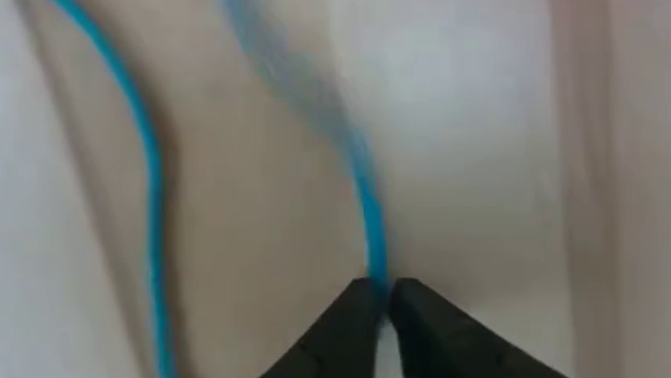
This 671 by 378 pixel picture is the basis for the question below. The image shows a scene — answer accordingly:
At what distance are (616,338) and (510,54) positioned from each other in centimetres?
5.8

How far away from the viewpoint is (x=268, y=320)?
91 millimetres

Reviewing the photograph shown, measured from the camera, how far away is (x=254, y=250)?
0.290 ft

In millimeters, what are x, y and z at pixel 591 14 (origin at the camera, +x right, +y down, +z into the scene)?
(42, -29, 84)

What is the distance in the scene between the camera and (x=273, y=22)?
0.268 feet

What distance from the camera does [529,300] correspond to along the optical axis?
0.305 ft

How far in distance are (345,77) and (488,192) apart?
0.104 feet

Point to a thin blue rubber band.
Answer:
[154,167]

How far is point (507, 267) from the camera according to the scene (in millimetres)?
92

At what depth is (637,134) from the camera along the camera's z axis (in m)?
0.088

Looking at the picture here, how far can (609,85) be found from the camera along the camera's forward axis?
8.6 centimetres

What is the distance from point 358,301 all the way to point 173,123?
0.141 feet

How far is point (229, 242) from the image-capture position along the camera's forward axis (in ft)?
0.288

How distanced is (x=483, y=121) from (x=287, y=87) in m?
0.033

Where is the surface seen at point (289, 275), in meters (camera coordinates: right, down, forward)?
(-0.008, 0.015, 0.089)
